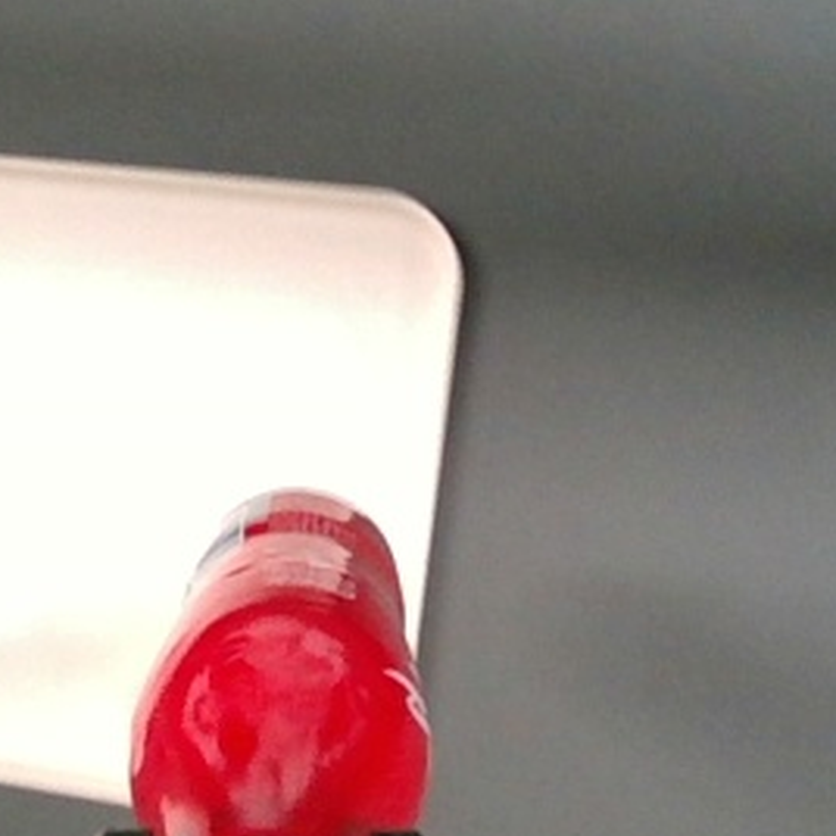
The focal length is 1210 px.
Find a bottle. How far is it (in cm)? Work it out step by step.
Pixel: (282, 734)
Edges: (141, 818), (416, 818)
Span in the image = 416 - 141 = 275 px
Actual span ≈ 4.1 cm
Distance = focal length · actual span / span in the image = 1210 · 4.1 / 275 = 18.0 cm
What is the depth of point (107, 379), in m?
0.516
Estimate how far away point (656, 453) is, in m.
0.488
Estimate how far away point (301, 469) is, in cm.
50.6
